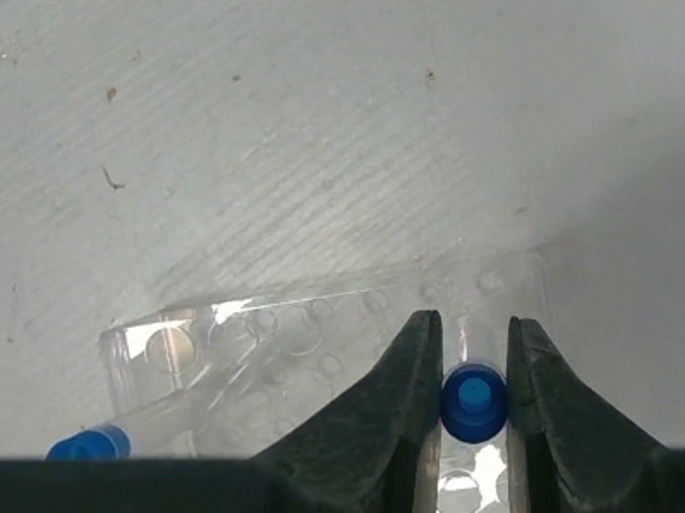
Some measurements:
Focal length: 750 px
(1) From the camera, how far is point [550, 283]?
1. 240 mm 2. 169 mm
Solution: 1
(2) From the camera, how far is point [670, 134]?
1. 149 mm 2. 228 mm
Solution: 2
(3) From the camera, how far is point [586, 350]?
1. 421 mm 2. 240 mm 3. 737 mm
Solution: 2
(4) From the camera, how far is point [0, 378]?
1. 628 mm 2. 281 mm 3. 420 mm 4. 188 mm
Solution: 2
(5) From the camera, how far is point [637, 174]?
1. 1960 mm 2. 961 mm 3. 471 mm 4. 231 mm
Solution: 4
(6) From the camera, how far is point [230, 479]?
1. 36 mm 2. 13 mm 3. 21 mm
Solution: 1
